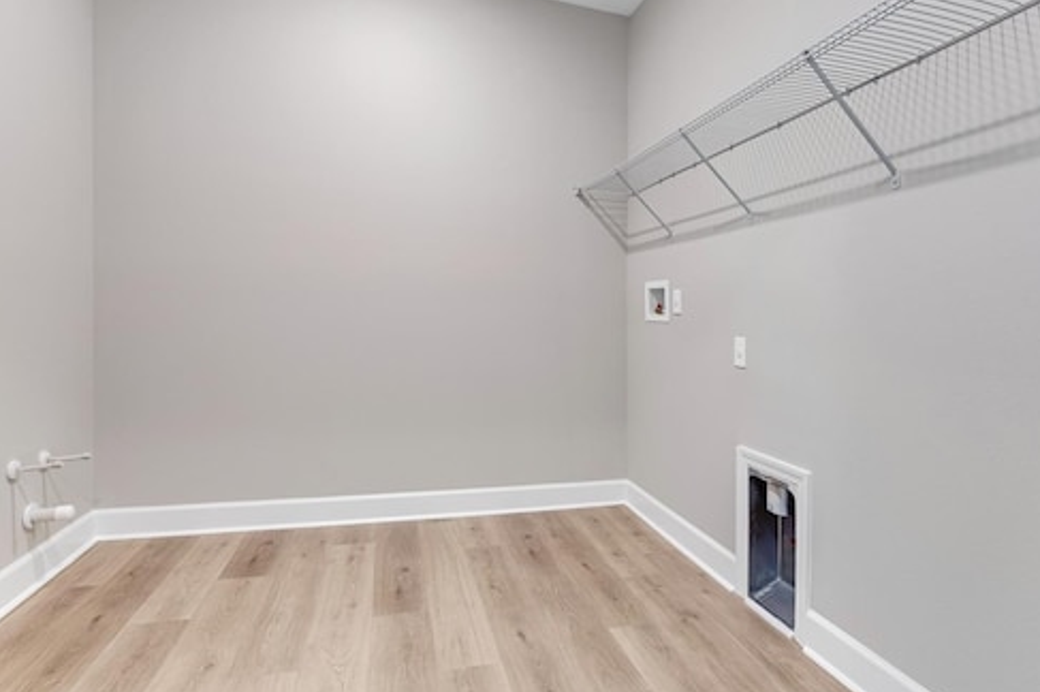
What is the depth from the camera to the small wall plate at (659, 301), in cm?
290.2
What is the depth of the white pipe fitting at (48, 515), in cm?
210.9
